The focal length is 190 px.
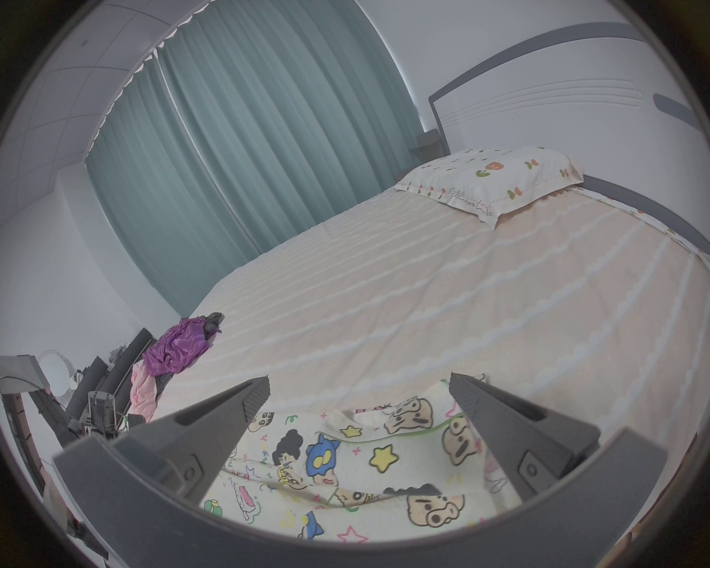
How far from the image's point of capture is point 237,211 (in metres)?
1.39

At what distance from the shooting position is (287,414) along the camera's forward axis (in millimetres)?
229

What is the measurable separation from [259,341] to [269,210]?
1326 mm

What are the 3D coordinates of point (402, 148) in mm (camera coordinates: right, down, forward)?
(371, -1069, 1288)

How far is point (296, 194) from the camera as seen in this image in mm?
1371

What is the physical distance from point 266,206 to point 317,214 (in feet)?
1.39

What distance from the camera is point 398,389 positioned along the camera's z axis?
203mm

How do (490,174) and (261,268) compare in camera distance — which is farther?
(261,268)

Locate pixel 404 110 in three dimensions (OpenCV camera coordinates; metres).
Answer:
(0.370, -1.301, 1.101)

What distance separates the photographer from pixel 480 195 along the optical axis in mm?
369

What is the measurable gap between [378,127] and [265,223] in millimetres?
1178

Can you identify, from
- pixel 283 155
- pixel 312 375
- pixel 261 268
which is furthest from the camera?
pixel 283 155

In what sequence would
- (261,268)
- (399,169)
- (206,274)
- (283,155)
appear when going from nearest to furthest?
(261,268), (283,155), (399,169), (206,274)

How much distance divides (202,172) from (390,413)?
1949mm

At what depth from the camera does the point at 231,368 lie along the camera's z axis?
14.69 inches

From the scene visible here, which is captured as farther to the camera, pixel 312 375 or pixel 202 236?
pixel 202 236

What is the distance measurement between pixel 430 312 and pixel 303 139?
1489mm

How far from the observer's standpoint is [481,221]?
1.271 ft

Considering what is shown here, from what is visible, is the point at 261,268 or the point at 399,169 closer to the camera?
the point at 261,268

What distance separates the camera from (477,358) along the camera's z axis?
0.607 feet

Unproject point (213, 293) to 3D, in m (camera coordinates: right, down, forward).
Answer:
(-1.009, 0.064, 1.174)

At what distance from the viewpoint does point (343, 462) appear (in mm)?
126

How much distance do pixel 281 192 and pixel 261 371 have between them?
55.51 inches
